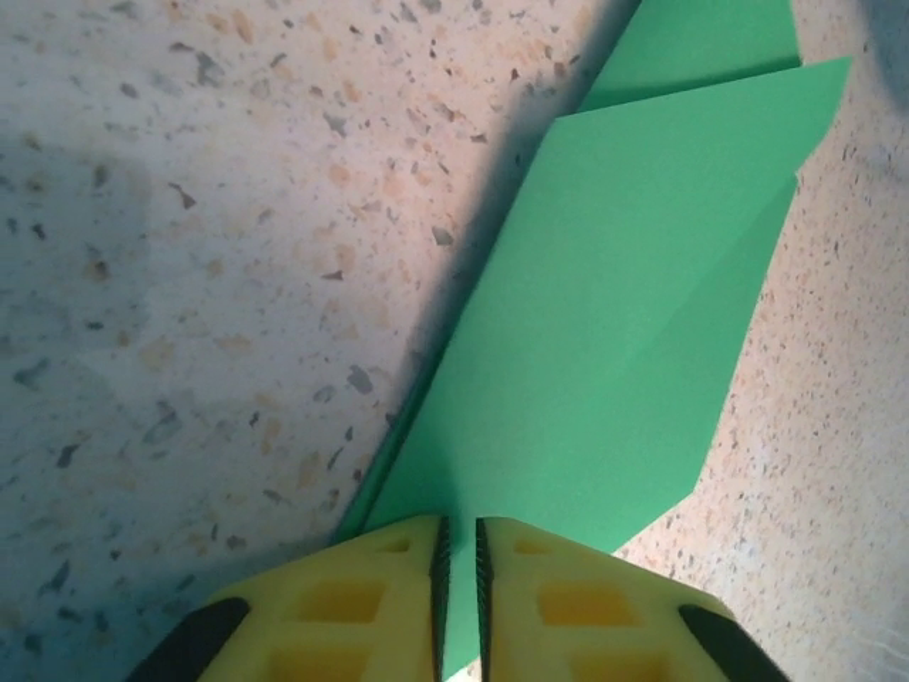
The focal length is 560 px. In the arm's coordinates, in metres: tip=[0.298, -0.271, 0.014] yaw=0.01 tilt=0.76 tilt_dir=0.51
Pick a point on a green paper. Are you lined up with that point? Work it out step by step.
Green paper: pixel (565, 419)
Where the gripper would land if it went straight down: (451, 537)
Gap right in the picture ≈ 0.028 m
Gap up in the picture ≈ 0.017 m
Picture right, in the arm's axes = (cos(yaw), sin(yaw)) = (cos(0.01), sin(0.01)) = (1.000, 0.010)
Picture up, in the arm's axes = (-sin(yaw), cos(yaw)) = (-0.010, 1.000)
Move = gap right · picture right + gap up · picture up = 0.028 · (1.000, 0.010) + 0.017 · (-0.010, 1.000) = (0.028, 0.017) m
Target = tip + move = (0.298, -0.271) + (0.028, 0.017) = (0.326, -0.254) m
Length of the move = √(0.028² + 0.017²) = 0.033 m
Lined up (within 0.02 m)? 0.033 ≥ 0.02, so no
